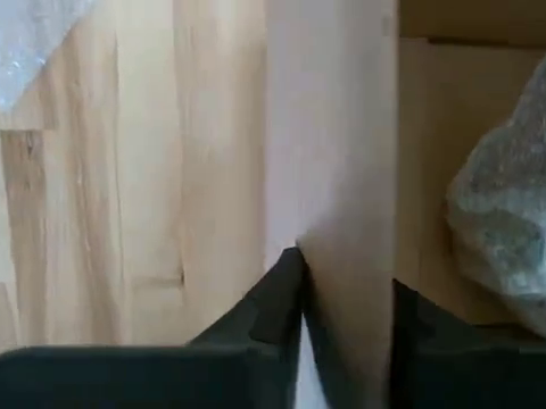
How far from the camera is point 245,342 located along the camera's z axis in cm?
5.7

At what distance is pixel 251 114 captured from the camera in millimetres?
310

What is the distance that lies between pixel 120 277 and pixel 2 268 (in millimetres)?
86

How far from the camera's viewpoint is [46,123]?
28.5 centimetres

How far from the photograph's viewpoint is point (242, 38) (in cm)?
30.2

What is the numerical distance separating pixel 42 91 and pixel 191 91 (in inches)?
4.31

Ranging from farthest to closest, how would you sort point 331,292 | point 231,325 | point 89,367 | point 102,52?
point 102,52 > point 331,292 > point 231,325 > point 89,367

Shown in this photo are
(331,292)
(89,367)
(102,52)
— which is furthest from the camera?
(102,52)

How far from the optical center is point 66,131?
0.288 meters

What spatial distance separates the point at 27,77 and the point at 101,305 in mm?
184

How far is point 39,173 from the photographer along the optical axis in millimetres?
289

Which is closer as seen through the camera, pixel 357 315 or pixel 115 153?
pixel 357 315

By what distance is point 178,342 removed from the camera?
32.3cm

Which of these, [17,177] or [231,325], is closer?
[231,325]

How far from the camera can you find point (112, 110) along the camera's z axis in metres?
0.292

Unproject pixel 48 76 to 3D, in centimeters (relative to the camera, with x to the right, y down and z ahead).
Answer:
(-16.8, -9.6, 28.2)

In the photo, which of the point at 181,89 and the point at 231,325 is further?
the point at 181,89

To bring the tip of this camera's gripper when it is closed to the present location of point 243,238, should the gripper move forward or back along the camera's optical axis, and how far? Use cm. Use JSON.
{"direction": "forward", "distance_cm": 21.3}

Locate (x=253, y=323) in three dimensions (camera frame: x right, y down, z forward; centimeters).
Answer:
(-0.3, 2.0, 6.3)

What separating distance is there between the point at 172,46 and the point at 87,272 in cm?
19.4

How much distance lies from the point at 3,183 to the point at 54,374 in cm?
31.2

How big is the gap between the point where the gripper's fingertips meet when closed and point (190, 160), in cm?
22.1

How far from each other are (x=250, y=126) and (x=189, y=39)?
0.083 meters

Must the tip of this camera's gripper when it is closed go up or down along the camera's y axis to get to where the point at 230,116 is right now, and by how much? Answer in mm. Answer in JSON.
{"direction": "up", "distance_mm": 92}

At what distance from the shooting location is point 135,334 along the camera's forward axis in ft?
1.036

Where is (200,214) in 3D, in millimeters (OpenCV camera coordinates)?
(-60, 8, 313)

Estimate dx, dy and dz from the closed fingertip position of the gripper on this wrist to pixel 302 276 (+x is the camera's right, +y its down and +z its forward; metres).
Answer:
(-0.008, -0.002, -0.020)
